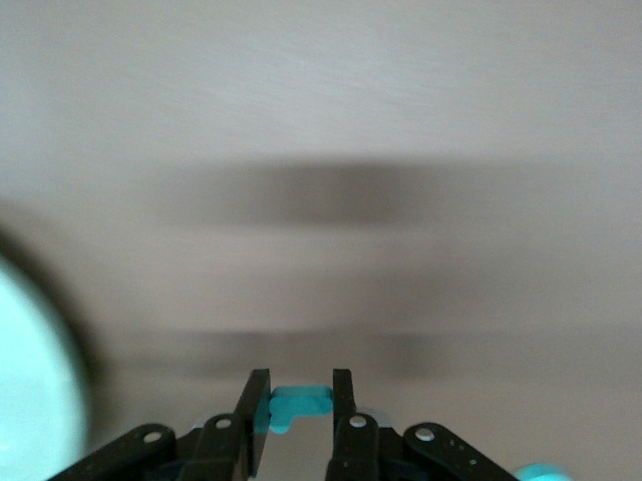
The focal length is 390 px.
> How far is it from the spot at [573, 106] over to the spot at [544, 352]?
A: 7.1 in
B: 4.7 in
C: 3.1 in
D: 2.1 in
B
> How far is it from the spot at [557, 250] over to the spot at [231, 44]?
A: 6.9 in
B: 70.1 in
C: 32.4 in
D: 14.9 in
A
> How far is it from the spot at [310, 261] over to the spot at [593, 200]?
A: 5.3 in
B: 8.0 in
A
